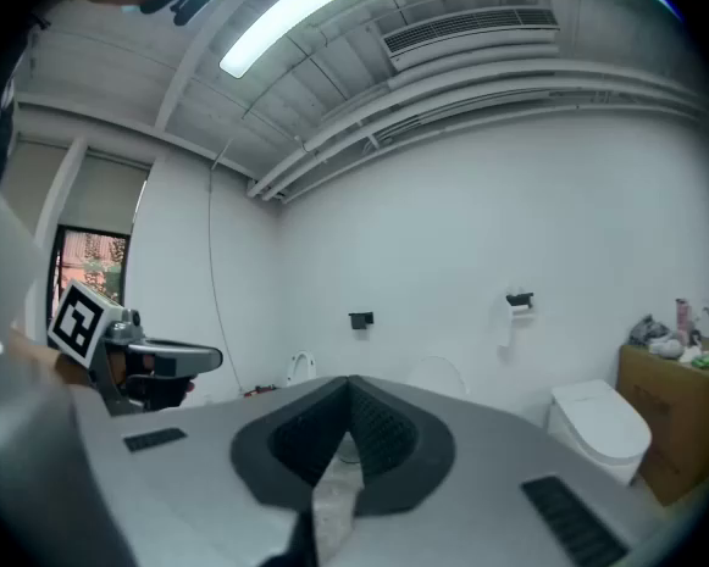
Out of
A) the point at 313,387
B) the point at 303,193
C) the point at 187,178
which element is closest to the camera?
the point at 313,387

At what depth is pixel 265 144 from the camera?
1.673 meters

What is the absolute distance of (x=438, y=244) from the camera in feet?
4.207

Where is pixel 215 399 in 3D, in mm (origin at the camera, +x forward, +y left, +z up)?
(1286, 1289, -1090)

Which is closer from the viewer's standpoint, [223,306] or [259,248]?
[223,306]

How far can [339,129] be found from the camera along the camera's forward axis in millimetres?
1269

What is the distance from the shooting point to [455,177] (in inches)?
48.40

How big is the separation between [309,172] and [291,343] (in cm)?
216.7

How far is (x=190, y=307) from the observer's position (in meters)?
1.312

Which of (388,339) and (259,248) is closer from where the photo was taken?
(388,339)

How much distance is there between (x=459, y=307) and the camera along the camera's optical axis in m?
1.174

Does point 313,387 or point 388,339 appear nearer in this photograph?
point 313,387

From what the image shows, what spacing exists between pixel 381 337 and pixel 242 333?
1400 millimetres

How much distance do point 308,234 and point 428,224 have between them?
50.82 inches

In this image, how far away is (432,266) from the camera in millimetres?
1295

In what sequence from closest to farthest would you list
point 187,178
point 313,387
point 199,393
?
point 313,387
point 199,393
point 187,178

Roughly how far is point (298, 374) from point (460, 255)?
1607mm

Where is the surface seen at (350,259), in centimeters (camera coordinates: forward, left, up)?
(167.3, 3.2, 22.4)

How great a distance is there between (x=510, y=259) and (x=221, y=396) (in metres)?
2.626

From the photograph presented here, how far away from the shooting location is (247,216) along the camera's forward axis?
6.381 feet

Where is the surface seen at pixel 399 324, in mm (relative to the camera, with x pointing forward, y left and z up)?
(1386, -349, -319)

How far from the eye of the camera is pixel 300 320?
1950 mm

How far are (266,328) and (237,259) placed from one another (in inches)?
33.25
